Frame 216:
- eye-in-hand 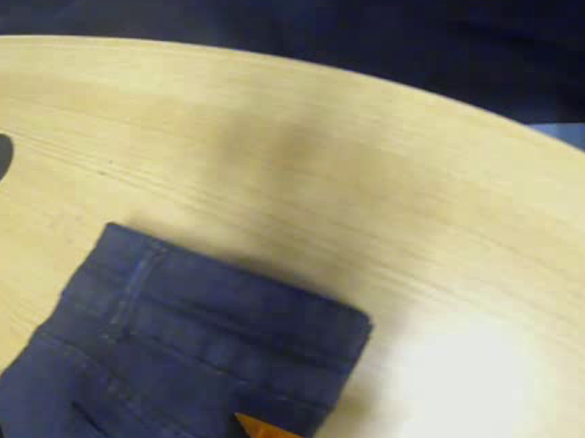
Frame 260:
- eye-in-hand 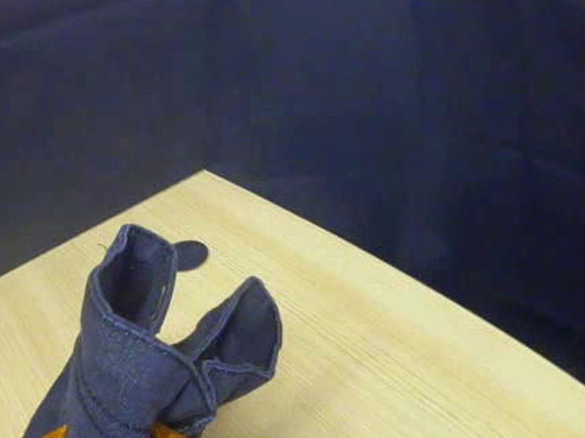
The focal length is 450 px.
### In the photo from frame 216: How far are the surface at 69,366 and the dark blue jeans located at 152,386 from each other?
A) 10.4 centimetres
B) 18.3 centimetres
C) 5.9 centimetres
C

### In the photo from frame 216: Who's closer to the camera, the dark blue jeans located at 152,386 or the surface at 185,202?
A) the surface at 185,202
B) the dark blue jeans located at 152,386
B

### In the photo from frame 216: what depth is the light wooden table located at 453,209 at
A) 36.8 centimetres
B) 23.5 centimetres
B

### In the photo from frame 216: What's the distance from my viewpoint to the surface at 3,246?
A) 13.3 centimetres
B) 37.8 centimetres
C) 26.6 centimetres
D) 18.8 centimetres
C

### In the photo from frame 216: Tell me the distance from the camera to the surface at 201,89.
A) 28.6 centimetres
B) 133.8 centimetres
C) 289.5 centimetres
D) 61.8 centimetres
A

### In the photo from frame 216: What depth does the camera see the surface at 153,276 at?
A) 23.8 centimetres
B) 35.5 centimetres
A

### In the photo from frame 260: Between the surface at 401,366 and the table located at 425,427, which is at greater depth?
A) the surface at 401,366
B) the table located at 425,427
A

